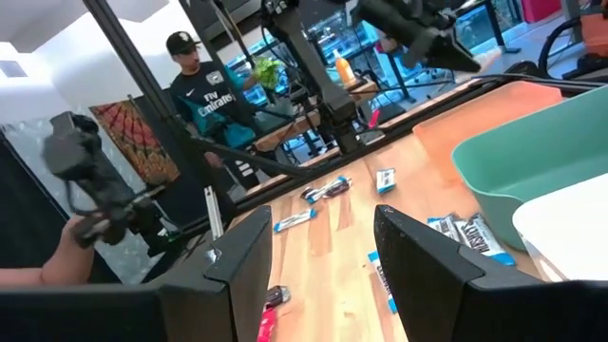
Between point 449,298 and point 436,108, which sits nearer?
point 449,298

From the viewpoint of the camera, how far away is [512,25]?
374.8 cm

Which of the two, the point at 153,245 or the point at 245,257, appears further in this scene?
the point at 153,245

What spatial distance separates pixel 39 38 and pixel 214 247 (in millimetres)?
3973

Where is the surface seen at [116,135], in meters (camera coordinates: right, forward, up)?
(-1.906, 3.161, 0.351)

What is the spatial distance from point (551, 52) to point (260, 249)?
3.738 metres

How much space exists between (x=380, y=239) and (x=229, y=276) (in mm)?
59

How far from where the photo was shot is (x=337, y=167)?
0.767 m

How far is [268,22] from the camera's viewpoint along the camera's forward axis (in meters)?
0.699

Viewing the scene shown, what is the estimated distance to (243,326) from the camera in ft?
0.227

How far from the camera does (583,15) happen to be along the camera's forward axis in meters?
2.316

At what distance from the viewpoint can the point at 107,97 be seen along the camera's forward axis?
3140 mm

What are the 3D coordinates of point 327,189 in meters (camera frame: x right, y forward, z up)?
(0.052, 0.659, -0.042)

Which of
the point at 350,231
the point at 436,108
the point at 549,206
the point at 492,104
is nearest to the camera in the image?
the point at 549,206

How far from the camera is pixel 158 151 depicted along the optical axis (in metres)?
3.433

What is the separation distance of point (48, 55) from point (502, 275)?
391.2 centimetres

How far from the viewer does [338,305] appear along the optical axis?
35.6 cm

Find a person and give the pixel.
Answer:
(205, 90)
